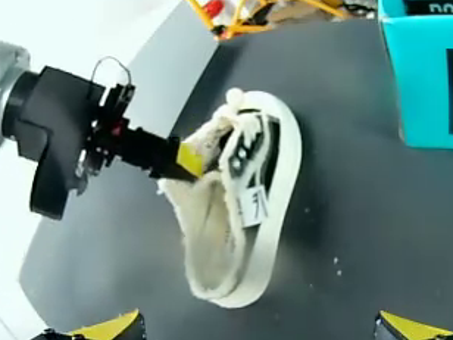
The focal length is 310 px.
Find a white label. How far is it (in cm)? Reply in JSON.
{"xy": [252, 197], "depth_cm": 29.6}
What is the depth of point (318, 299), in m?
0.275
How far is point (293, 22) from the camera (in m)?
1.828
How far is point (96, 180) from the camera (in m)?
0.580
